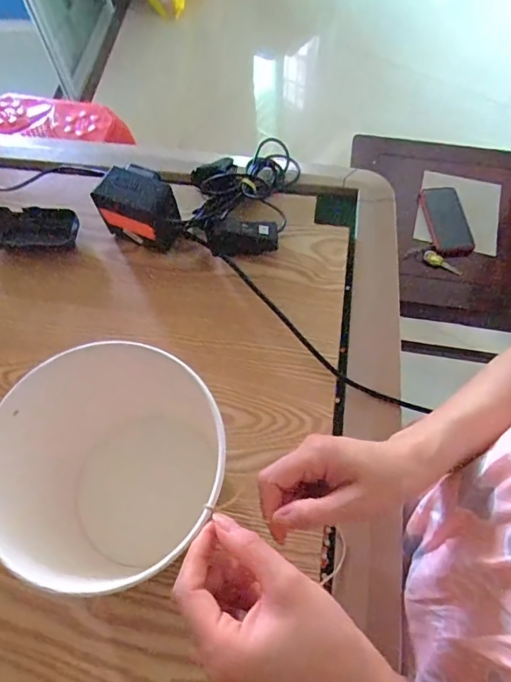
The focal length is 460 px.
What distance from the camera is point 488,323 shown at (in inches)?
37.56

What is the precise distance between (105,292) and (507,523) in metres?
0.442

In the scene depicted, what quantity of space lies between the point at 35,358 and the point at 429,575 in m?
0.426

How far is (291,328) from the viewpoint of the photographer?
1.557 feet

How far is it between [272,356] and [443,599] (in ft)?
0.841

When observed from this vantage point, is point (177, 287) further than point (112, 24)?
No

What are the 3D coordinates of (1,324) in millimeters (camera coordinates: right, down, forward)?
(-280, -18, 507)

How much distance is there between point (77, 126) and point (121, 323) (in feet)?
2.066

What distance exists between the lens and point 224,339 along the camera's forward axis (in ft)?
1.613

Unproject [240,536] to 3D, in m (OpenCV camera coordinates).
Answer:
(-0.008, 0.112, 0.263)

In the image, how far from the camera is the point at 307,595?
0.247 meters

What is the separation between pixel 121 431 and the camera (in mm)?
416

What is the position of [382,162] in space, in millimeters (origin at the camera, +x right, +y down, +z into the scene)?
(283, -397, 1039)

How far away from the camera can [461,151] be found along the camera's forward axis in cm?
102.1

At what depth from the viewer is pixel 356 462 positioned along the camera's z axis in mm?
307

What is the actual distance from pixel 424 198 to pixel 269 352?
668 millimetres

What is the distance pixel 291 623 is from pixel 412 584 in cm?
19.4

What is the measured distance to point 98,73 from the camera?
95.82 inches

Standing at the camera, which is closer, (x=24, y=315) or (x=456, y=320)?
(x=24, y=315)

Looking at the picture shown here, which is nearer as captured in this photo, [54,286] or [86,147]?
[54,286]

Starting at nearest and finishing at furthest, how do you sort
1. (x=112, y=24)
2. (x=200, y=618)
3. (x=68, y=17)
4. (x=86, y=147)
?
(x=200, y=618), (x=86, y=147), (x=68, y=17), (x=112, y=24)

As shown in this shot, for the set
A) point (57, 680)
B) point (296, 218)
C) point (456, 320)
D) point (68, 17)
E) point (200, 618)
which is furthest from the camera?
point (68, 17)

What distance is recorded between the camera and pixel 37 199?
1.904ft
